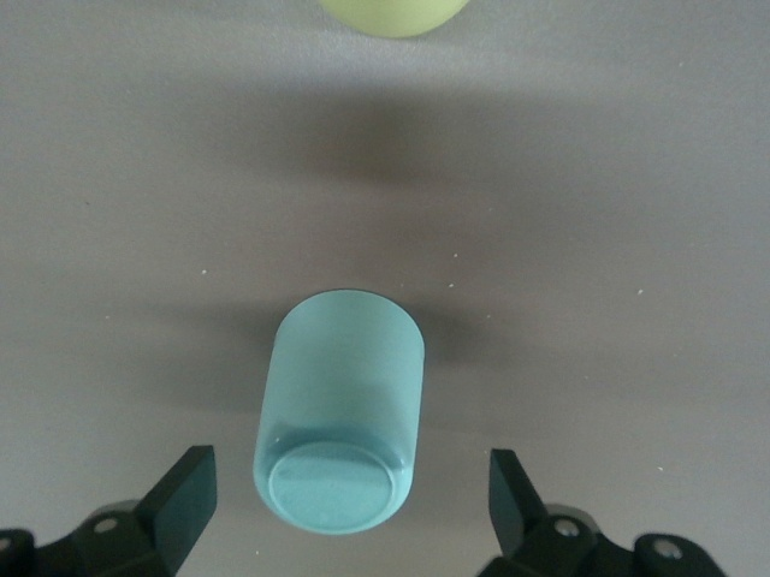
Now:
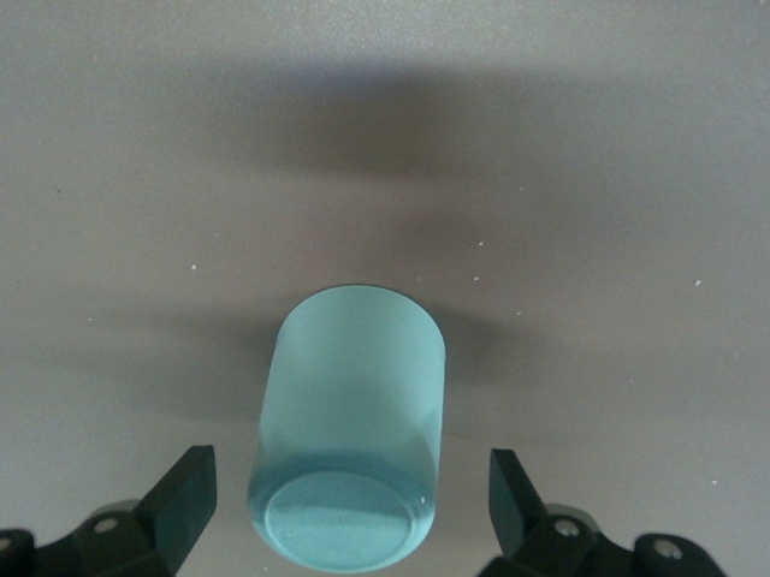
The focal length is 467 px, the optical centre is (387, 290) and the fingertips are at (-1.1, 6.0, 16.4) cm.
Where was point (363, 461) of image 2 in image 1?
[353, 433]
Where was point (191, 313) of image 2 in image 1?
[200, 312]
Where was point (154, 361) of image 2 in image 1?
[164, 355]
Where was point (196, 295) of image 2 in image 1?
[205, 296]
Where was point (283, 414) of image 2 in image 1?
[285, 397]
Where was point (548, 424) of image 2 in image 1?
[516, 415]
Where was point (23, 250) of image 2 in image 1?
[49, 254]
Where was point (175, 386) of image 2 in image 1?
[182, 378]
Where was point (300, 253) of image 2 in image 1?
[297, 260]
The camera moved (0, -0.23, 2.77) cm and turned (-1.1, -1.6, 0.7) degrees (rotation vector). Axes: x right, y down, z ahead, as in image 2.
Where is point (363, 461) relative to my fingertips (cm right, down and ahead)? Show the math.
Match in image 1: (353, 433)
Lens distortion: small
With the camera's turn undone = (353, 433) rotated by (1.1, 1.6, -0.7) degrees = (368, 423)
Shift in y = 423 - 461 = -38 px
Pixels from centre = 423 - 290 = 133 px
Depth = (focal length · move down - pixels from centre · move ahead) / shift = (467 · (-0.23) - 133 · 2.77) / (-38) = (-107.41 - 368.41) / (-38) = -475.82 / (-38) = 12.5 cm
Right of the camera = (x - centre x) · depth / focal length = (363 - 387) · 12.5 / 467 = -0.6 cm
Down from the camera = (y - centre y) · depth / focal length = (461 - 290) · 12.5 / 467 = 4.6 cm
From the fingertips = (right, down, depth) - fingertips = (-0.6, 4.6, 12.5) - (-1.1, 6.0, 16.4) = (0.5, -1.4, -3.9) cm
Between the fingers? no
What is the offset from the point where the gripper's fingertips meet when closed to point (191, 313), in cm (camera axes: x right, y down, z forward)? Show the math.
Match in image 1: (200, 312)
Lens distortion: small
With the camera's turn undone = (200, 312) rotated by (1.1, 1.6, -0.7) degrees = (215, 305)
Shift in x = 215 - 191 = 24 px
Pixels from centre = 215 - 387 = -172 px
Depth = (focal length · move right - pixels from centre · move ahead) / shift = (467 · 0 - (-172) · 2.77) / 24 = (0 - (-476.44)) / 24 = 476.44 / 24 = 19.9 cm
Right of the camera = (x - centre x) · depth / focal length = (191 - 387) · 19.9 / 467 = -8.4 cm
Down from the camera = (y - centre y) · depth / focal length = (313 - 290) · 19.9 / 467 = 1.0 cm
From the fingertips = (right, down, depth) - fingertips = (-8.4, 1.0, 19.9) - (-1.1, 6.0, 16.4) = (-7.3, -5.0, 3.5) cm
Between the fingers? no
